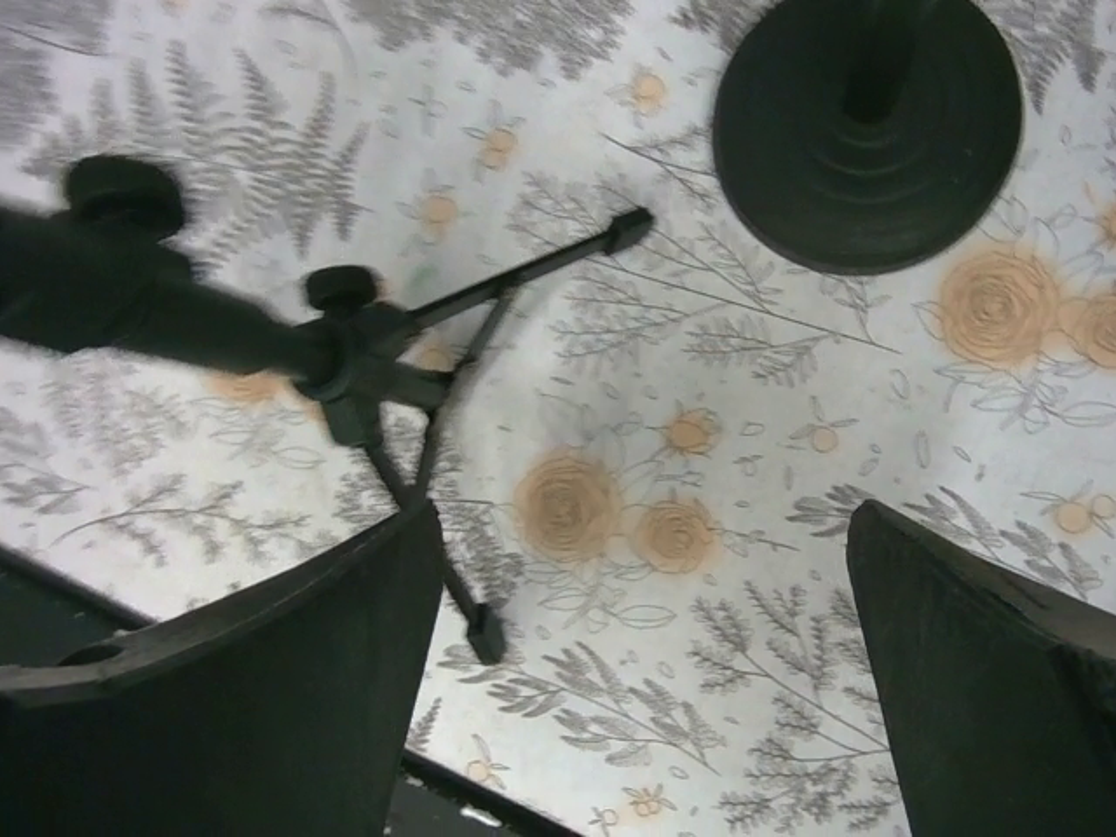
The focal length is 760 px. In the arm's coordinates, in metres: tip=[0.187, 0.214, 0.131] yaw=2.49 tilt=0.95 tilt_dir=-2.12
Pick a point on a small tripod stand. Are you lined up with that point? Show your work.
Small tripod stand: pixel (68, 283)
Going straight down, the gripper lands at: (699, 501)
Gap right in the picture ~ -0.085 m
Gap up in the picture ~ 0.039 m
Picture right, in the arm's axes = (cos(yaw), sin(yaw)) = (cos(2.49), sin(2.49)) = (-0.795, 0.606)
Picture up, in the arm's axes = (-sin(yaw), cos(yaw)) = (-0.606, -0.795)
Move = gap right * picture right + gap up * picture up = -0.085 * (-0.795, 0.606) + 0.039 * (-0.606, -0.795) = (0.044, -0.083) m
Target = tip + move = (0.187, 0.214) + (0.044, -0.083) = (0.231, 0.131) m
Distance to move = sqrt(0.044**2 + (-0.083)**2) = 0.094 m
Lined up (within 0.02 m)? 0.094 >= 0.02, so no
